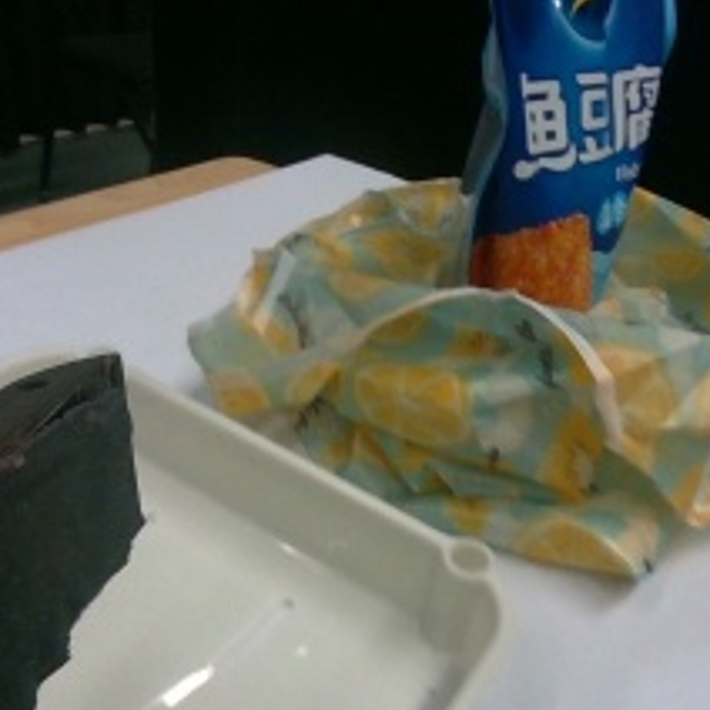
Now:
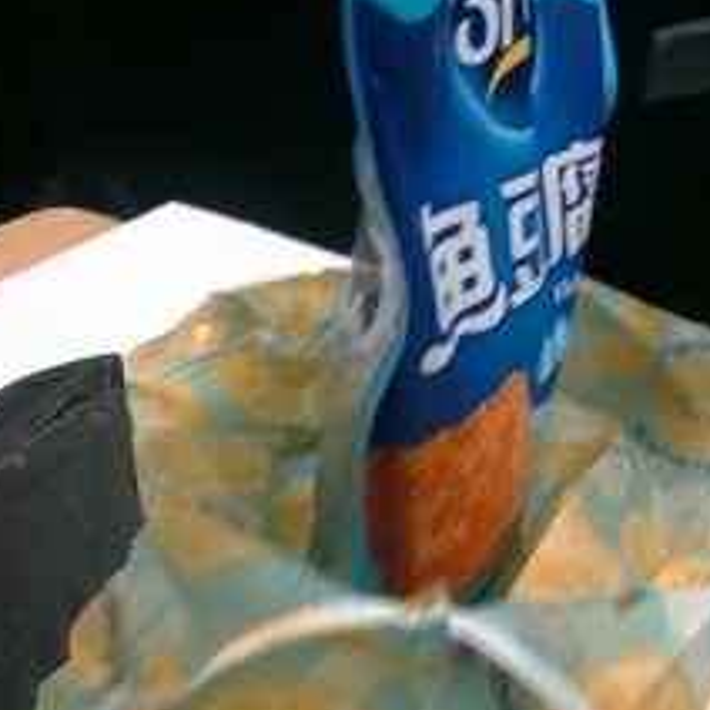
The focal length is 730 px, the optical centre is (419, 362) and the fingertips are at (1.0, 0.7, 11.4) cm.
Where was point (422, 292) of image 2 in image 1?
[517, 123]
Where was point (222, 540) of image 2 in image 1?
[376, 282]
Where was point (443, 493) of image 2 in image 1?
[522, 282]
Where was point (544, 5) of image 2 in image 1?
out of view
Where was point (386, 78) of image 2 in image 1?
out of view
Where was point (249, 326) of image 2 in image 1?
[392, 213]
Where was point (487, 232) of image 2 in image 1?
[565, 105]
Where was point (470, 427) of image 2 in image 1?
[543, 233]
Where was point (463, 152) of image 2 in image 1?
[552, 46]
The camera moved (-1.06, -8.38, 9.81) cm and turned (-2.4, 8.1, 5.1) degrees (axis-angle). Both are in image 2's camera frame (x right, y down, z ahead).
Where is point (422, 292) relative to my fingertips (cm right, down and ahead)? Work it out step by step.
Match in image 1: (517, 123)
Lens distortion: small
Without the rotation = (517, 123) rotated by (2.4, -8.1, -5.1) degrees = (391, 87)
Shift in y = 87 - 292 = -205 px
Pixels from centre = 87 - 362 = -275 px
Depth = (focal length * move down - pixels from centre * move ahead) / shift = (730 * (-8.38) - (-275) * 9.81) / (-205) = (-6117.4 - (-2697.75)) / (-205) = -3419.65 / (-205) = 16.7 cm
Right of the camera = (x - centre x) * depth / focal length = (422 - 419) * 16.7 / 730 = 0.1 cm
Down from the camera = (y - centre y) * depth / focal length = (292 - 362) * 16.7 / 730 = -1.6 cm
From the fingertips = (right, down, depth) - fingertips = (0.1, -1.6, 16.7) - (1.0, 0.7, 11.4) = (-0.9, -2.3, 5.3) cm
Between the fingers? no
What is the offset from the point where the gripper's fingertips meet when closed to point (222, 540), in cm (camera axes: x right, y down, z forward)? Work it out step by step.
Match in image 1: (376, 282)
Lens distortion: small
Without the rotation = (376, 282) rotated by (2.4, -8.1, -5.1) degrees = (262, 258)
Shift in y = 258 - 540 = -282 px
Pixels from centre = 258 - 362 = -104 px
Depth = (focal length * move down - pixels from centre * move ahead) / shift = (730 * (-8.38) - (-104) * 9.81) / (-282) = (-6117.4 - (-1020.24)) / (-282) = -5097.16 / (-282) = 18.1 cm
Right of the camera = (x - centre x) * depth / focal length = (222 - 419) * 18.1 / 730 = -4.9 cm
Down from the camera = (y - centre y) * depth / focal length = (540 - 362) * 18.1 / 730 = 4.4 cm
From the fingertips = (right, down, depth) - fingertips = (-4.9, 4.4, 18.1) - (1.0, 0.7, 11.4) = (-5.9, 3.7, 6.7) cm
Between the fingers? no
